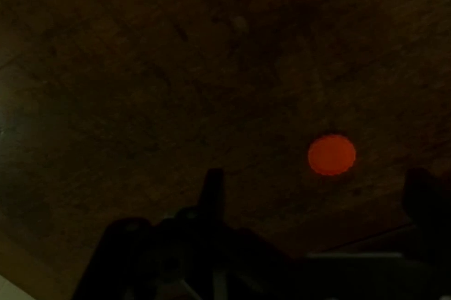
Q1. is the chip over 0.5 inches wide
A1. yes

